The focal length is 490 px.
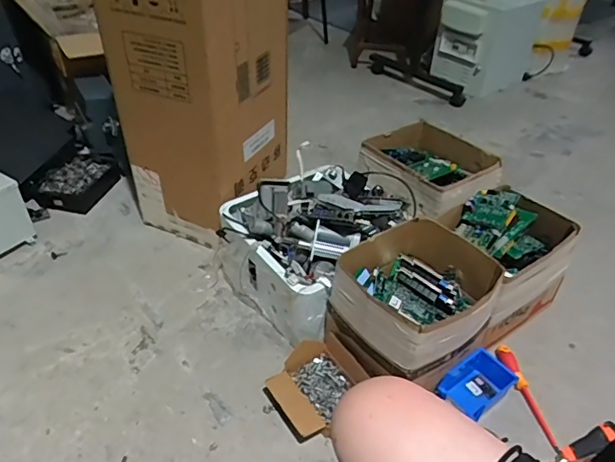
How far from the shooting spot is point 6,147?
152.7 cm

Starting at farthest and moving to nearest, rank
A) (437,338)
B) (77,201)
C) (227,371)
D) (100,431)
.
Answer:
1. (77,201)
2. (227,371)
3. (100,431)
4. (437,338)

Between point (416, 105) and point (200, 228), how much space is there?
3.487 feet

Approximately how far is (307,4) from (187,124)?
1588 millimetres

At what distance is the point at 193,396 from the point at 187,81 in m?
0.693

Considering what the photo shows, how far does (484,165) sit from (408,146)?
0.213 meters

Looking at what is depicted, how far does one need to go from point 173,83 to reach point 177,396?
69.4 centimetres

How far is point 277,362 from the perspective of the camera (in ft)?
3.732

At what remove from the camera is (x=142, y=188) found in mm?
1361

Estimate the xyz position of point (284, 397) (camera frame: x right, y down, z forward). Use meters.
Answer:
(-0.047, 0.346, 1.020)

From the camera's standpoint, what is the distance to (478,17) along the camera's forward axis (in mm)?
1790

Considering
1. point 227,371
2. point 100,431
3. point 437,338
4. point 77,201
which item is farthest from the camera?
point 77,201

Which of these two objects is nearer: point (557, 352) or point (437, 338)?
point (437, 338)

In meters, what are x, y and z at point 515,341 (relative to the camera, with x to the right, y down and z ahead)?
(0.490, 0.260, 1.154)

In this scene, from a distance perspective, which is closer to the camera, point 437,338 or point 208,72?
point 437,338

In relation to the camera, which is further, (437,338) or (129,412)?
(129,412)

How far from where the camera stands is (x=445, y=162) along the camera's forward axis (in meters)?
1.308

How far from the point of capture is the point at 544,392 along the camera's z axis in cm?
107.2

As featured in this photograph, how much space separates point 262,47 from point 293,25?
4.571 ft

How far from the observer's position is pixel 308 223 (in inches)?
43.70

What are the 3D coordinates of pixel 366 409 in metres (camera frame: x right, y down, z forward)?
(0.062, 0.187, 0.513)

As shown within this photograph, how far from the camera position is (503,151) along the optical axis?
5.794ft

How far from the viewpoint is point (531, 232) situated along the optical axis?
1.184 meters
